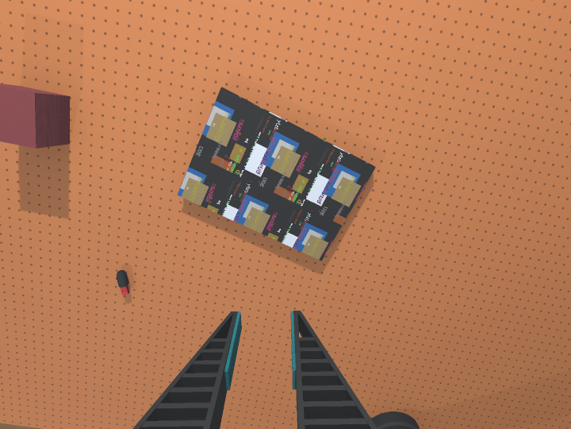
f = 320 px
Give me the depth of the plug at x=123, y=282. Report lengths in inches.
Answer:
15.7 in
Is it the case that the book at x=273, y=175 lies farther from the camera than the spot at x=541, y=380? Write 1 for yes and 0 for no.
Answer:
0
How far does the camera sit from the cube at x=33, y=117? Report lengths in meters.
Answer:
0.303 m
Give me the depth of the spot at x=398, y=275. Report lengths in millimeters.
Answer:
415 mm
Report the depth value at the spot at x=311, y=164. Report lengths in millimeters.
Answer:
357 mm
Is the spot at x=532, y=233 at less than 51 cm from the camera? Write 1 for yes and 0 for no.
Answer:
1
